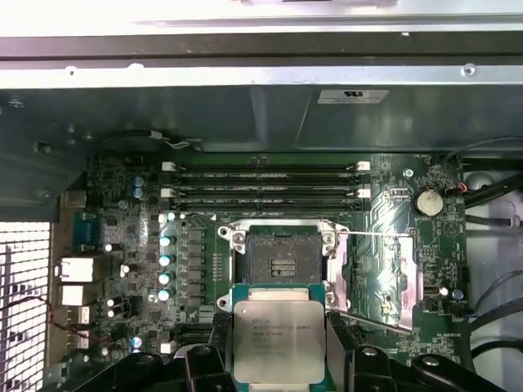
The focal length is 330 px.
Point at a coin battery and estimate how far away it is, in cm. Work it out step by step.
Location: (426, 202)
Edge pixels: (413, 202), (444, 202)
Span in the image = 444 - 413 = 31 px
True span ≈ 2.3 cm
Depth = focal length × true span / span in the image = 330 × 2.3 / 31 = 24.5 cm
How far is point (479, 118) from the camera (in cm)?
17.9
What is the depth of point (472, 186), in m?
0.270
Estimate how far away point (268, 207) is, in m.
0.256
